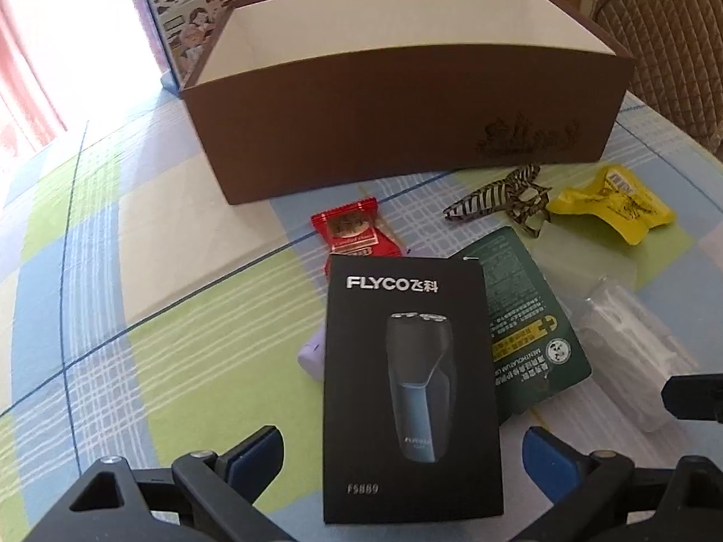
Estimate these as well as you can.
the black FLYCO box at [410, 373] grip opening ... 8 centimetres
